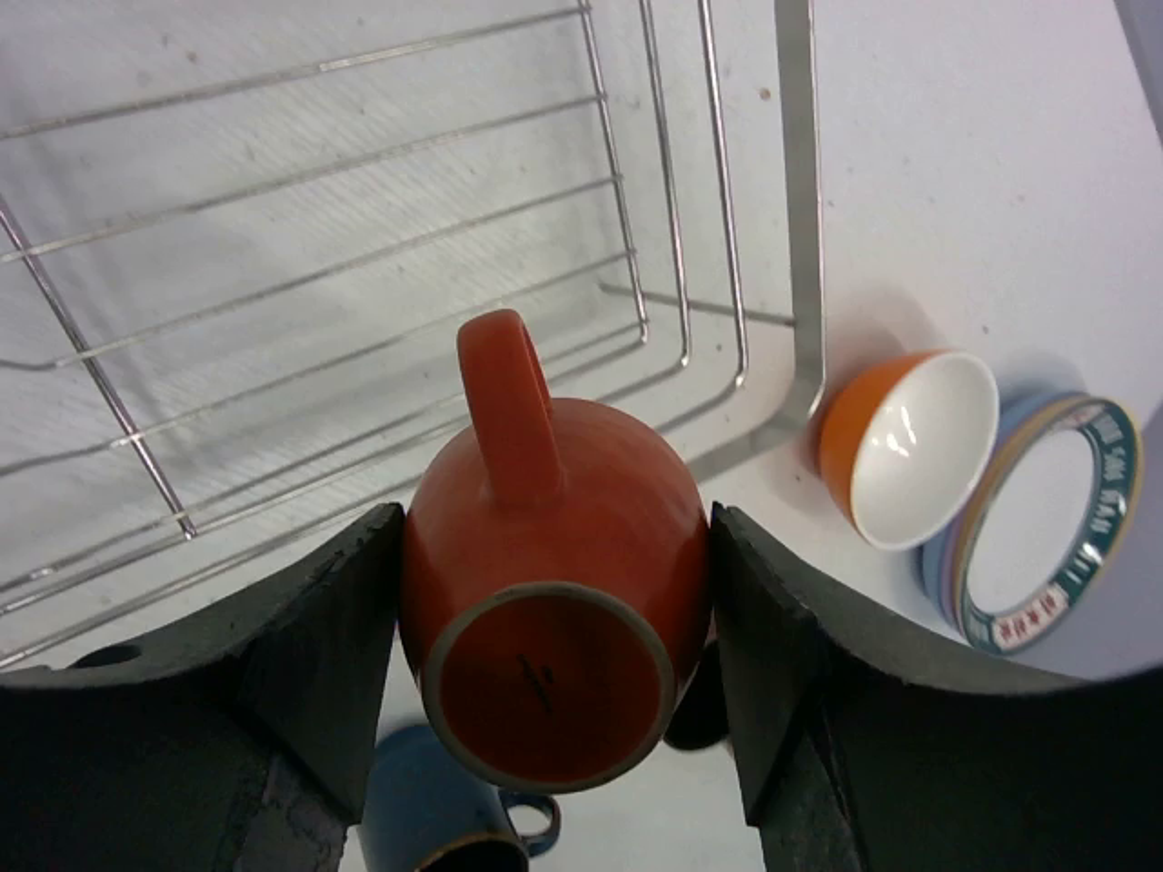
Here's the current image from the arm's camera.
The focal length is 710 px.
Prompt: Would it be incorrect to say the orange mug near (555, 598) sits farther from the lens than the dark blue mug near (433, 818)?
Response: Yes.

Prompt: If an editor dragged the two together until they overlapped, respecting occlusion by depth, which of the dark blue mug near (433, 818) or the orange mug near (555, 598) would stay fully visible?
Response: The orange mug.

